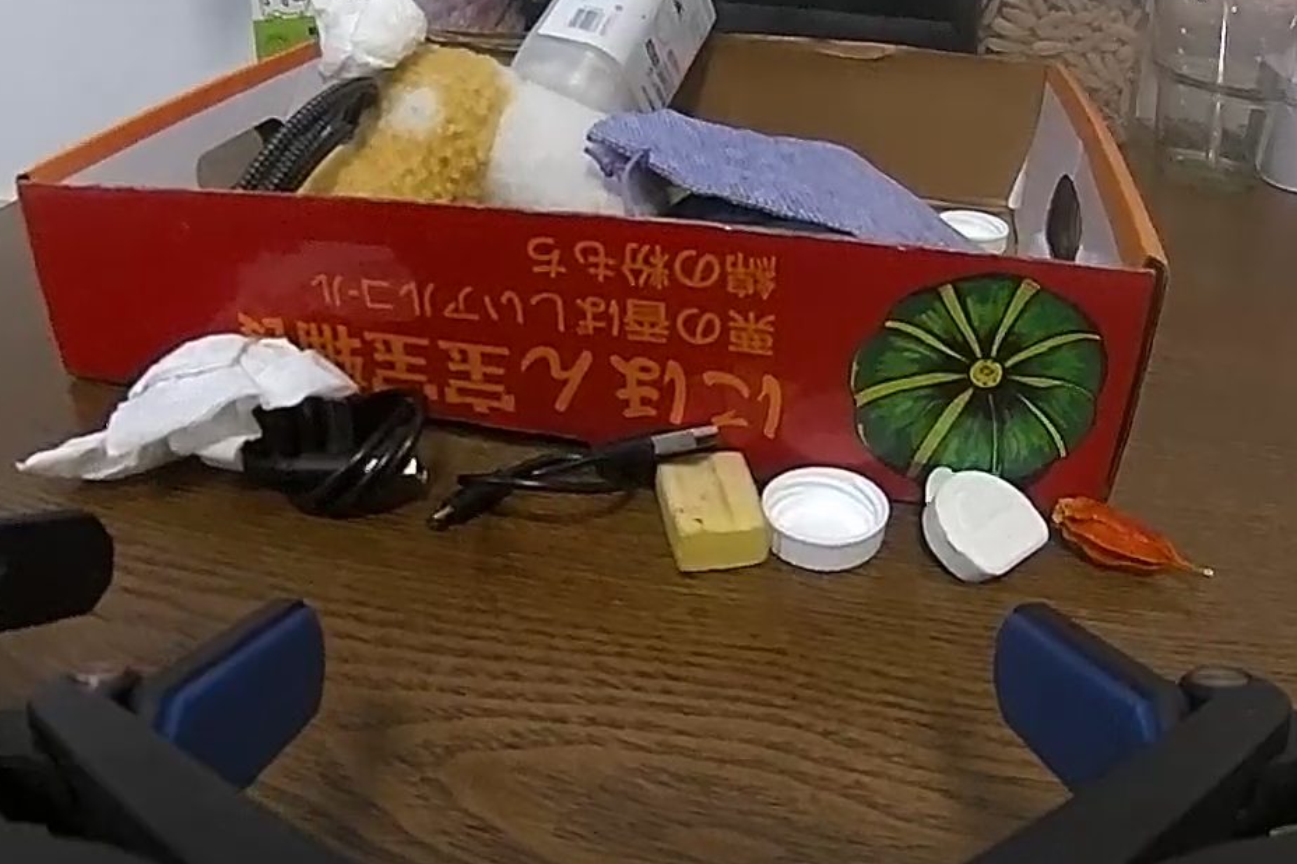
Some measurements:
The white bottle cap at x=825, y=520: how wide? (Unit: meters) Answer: about 0.029 m
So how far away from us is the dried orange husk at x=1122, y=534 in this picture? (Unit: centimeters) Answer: about 22.8 cm
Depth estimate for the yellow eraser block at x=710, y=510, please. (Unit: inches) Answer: about 9.3 in
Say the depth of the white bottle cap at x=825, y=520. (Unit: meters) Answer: about 0.240 m
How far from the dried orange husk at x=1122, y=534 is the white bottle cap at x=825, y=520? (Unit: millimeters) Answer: about 72 mm
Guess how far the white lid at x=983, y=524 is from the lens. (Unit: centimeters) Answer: about 23.2 cm
